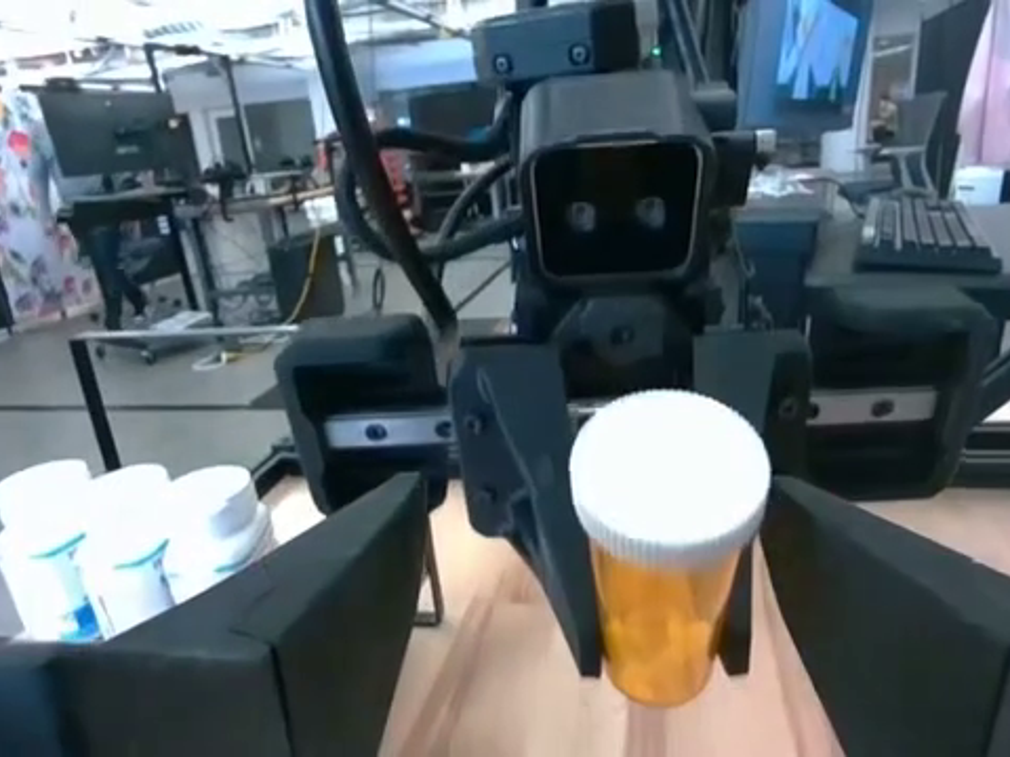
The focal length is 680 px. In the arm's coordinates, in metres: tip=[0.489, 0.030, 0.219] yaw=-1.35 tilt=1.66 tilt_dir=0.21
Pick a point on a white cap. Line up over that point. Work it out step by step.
White cap: at (670, 465)
Where the gripper would land: (601, 604)
Offset right in the image: about 0.009 m
Offset up in the image: about -0.014 m (measured parallel to the ground, though from here the point appears above the landing spot)
Image right, in the arm's axes = (cos(yaw), sin(yaw)) = (cos(-1.35), sin(-1.35)) = (0.219, -0.976)
Image up, in the arm's axes = (-sin(yaw), cos(yaw)) = (0.976, 0.219)
Move = offset right * image right + offset up * image up = 0.009 * (0.219, -0.976) + (-0.014) * (0.976, 0.219) = (-0.012, -0.012) m
New position = tip + move = (0.489, 0.030) + (-0.012, -0.012) = (0.477, 0.018) m
Length of the move = sqrt((-0.012)^2 + (-0.012)^2) = 0.017 m
Lined up already (within 0.02 m)? 0.017 < 0.02, so yes
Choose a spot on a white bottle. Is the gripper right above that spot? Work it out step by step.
White bottle: at (221, 537)
Where the gripper would land: (601, 604)
Offset right in the image: about -0.155 m
Offset up in the image: about 0.172 m
Image right, in the arm's axes = (cos(yaw), sin(yaw)) = (cos(-1.35), sin(-1.35)) = (0.219, -0.976)
Image up, in the arm's axes = (-sin(yaw), cos(yaw)) = (0.976, 0.219)
Move = offset right * image right + offset up * image up = -0.155 * (0.219, -0.976) + 0.172 * (0.976, 0.219) = (0.134, 0.189) m
New position = tip + move = (0.489, 0.030) + (0.134, 0.189) = (0.623, 0.219) m
Length of the move = sqrt(0.134^2 + 0.189^2) = 0.232 m
Lined up (within 0.02 m)? 0.232 >= 0.02, so no
